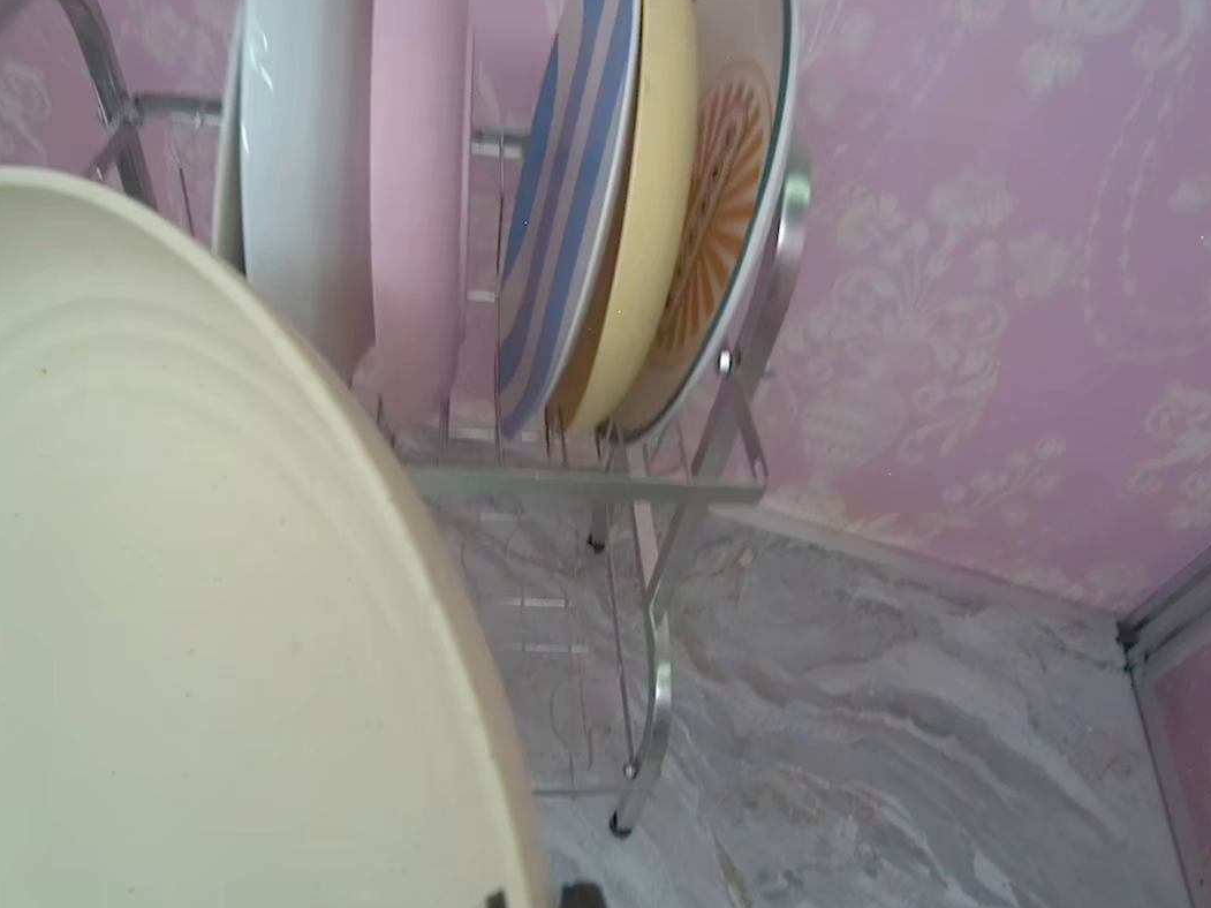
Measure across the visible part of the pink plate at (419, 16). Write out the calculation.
Real size ≈ 3.1 cm
Edges: (372, 159), (467, 161)
Size in the image = sqrt((467 - 372)^2 + (161 - 159)^2) = 95 px
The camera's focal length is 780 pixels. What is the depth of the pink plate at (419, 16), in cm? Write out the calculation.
Depth = focal length * real size / size in the image = 780 * 3.1 / 95 = 25.5 cm
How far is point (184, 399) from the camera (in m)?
0.120
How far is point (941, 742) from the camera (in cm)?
61.1
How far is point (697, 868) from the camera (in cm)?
52.6
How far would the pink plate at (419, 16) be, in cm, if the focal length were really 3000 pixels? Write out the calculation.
Depth = focal length * real size / size in the image = 3000 * 3.1 / 95 = 97.9 cm
